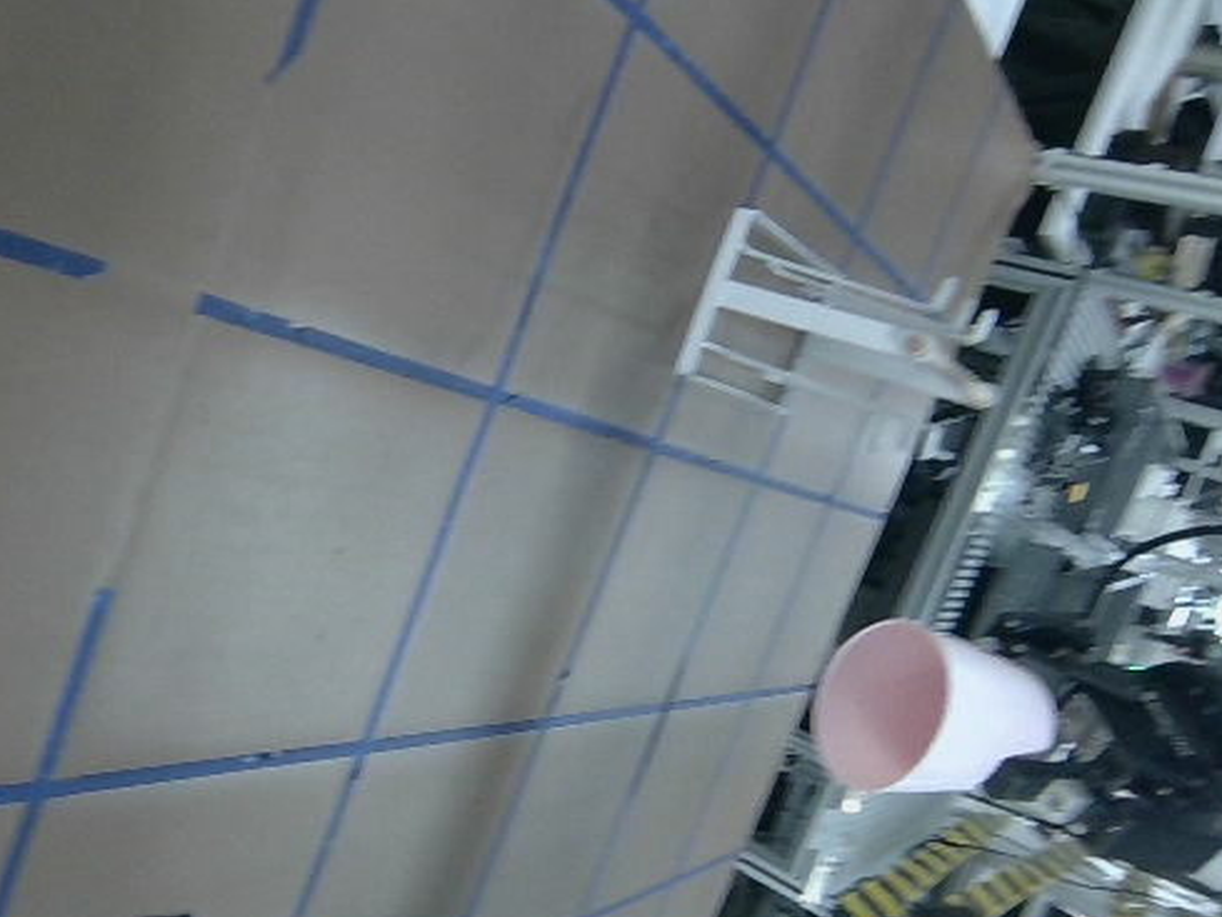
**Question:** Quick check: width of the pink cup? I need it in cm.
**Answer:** 6.9 centimeters

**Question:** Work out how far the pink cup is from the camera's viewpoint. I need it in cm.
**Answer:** 52.6 centimeters

